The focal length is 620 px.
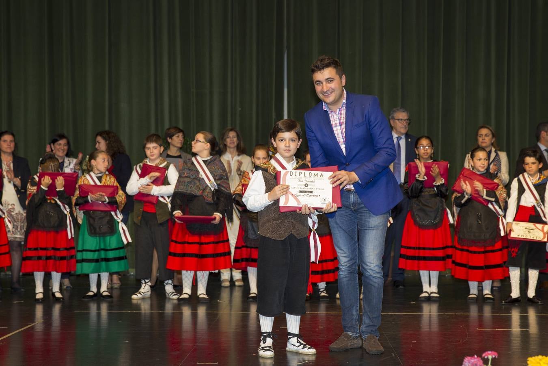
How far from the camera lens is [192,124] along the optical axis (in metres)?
8.29

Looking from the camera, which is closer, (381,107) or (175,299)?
(175,299)

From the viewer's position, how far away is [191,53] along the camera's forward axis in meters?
8.29

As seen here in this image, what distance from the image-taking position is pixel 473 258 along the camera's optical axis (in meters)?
5.82

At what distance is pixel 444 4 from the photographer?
322 inches

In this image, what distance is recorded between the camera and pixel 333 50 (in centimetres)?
823

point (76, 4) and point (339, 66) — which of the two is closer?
point (339, 66)

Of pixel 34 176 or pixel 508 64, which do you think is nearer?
pixel 34 176

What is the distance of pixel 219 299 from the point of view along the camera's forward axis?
6.04 metres

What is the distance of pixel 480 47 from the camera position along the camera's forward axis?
8117 mm

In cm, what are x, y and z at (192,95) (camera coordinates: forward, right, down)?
(830, -109, -117)

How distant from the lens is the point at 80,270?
19.6 ft

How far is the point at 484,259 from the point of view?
5.82 m

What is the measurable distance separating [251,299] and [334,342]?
7.05 feet

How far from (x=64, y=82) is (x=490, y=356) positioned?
7540 mm

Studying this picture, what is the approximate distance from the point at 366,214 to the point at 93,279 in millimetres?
3444

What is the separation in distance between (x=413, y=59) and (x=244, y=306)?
430 cm

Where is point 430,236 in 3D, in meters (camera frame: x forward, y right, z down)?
(6.04, 1.51, 0.52)

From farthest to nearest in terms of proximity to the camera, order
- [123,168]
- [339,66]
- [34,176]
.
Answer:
[123,168], [34,176], [339,66]

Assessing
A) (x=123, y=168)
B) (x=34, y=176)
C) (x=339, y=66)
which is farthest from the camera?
(x=123, y=168)

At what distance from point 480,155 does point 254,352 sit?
3.14 meters

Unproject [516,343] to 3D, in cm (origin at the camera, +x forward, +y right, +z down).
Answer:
(405, 157, 104)

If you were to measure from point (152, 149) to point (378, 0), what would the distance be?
3.93m
